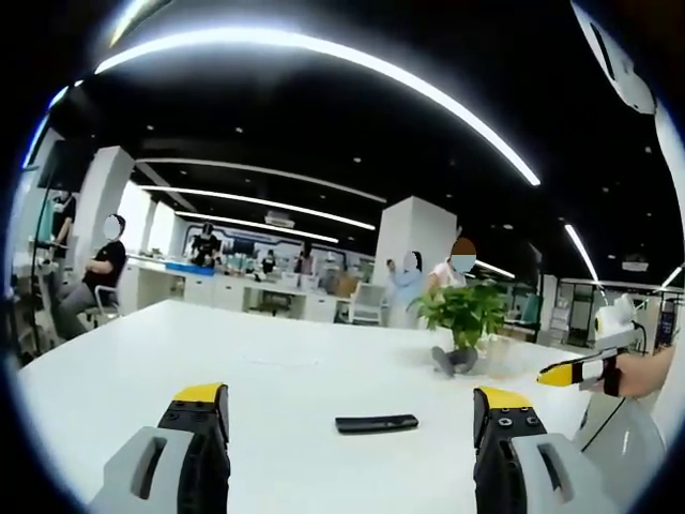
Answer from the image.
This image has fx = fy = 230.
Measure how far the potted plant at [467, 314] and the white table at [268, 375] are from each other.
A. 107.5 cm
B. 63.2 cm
B. 63.2 cm

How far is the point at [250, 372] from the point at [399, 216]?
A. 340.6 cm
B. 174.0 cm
A. 340.6 cm

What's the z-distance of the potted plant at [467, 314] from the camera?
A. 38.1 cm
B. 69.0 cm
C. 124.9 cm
B. 69.0 cm

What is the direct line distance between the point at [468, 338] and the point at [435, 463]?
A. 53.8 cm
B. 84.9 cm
A. 53.8 cm

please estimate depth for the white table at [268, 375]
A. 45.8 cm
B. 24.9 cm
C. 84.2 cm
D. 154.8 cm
A. 45.8 cm

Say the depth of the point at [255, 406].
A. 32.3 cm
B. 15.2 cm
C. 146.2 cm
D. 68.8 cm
A. 32.3 cm

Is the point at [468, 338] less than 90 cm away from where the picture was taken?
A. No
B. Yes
B. Yes

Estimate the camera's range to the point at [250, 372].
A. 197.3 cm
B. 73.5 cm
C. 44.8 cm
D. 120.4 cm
C. 44.8 cm

